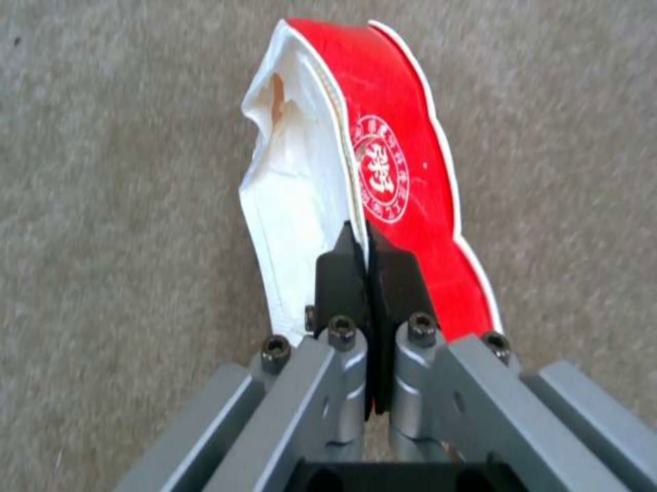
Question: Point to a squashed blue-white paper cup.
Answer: No squashed blue-white paper cup visible

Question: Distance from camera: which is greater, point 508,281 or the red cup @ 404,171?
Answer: point 508,281

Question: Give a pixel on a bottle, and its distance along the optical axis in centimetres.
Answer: Can't see any bottle

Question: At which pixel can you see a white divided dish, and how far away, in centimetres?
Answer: White divided dish not found

